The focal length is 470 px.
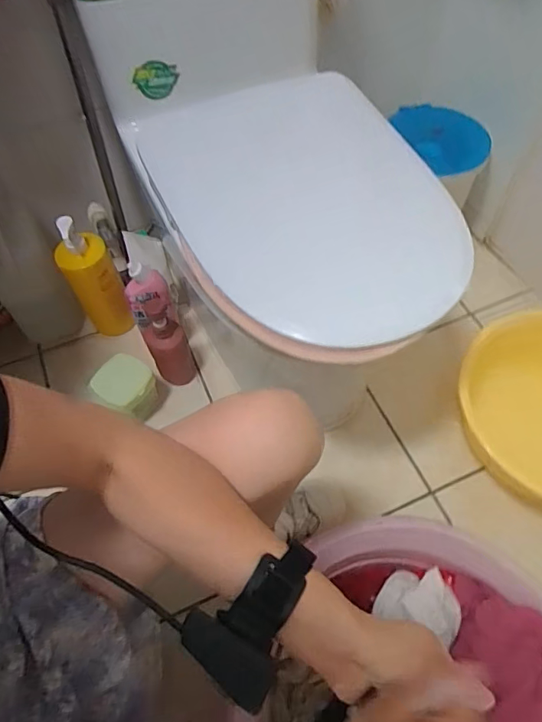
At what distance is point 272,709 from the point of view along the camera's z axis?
0.655 m

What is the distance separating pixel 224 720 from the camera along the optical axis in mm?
664

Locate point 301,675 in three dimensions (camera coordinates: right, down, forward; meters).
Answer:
(0.042, 0.442, 0.655)

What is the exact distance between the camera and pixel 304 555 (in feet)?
1.094

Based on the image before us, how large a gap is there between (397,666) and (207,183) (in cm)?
75.1

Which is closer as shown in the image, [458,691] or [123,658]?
[458,691]

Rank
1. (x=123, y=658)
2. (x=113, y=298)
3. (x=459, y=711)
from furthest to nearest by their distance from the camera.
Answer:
(x=113, y=298), (x=123, y=658), (x=459, y=711)

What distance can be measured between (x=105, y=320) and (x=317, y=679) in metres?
0.765

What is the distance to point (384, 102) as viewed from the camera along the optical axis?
1072 mm

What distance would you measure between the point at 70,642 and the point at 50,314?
71.7cm

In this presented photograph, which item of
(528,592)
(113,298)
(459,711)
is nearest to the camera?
(459,711)

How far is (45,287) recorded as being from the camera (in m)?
0.945

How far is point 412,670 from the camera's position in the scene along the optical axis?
0.997 ft

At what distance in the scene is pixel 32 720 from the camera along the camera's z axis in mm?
395

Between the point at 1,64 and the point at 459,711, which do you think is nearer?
the point at 459,711

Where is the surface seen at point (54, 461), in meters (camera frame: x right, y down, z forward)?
(-0.137, 0.064, 0.296)

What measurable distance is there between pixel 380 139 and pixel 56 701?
2.570 feet

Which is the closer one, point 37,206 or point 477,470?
point 477,470

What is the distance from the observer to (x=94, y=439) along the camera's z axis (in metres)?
0.314

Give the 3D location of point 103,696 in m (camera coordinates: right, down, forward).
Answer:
(-0.156, 0.314, 0.437)

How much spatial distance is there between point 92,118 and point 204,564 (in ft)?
2.792

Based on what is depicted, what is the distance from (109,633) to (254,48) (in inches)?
32.40

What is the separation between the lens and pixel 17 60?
79.7 cm
